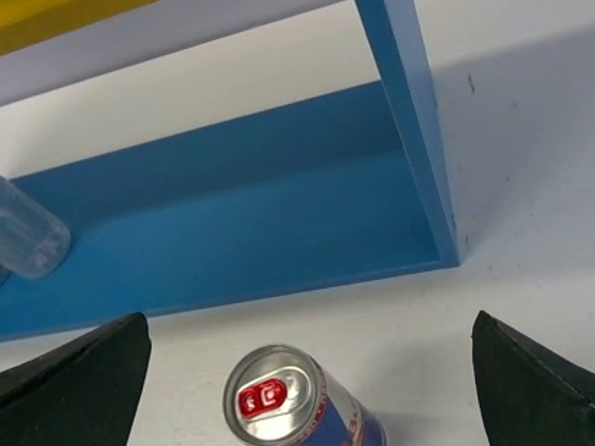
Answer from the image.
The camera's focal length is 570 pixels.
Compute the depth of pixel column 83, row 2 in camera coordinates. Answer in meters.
0.241
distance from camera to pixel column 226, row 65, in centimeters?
63.5
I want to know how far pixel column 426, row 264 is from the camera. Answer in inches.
16.2
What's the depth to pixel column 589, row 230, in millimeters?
388
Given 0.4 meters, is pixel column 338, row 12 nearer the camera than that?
nope
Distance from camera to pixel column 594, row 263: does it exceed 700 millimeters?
nope
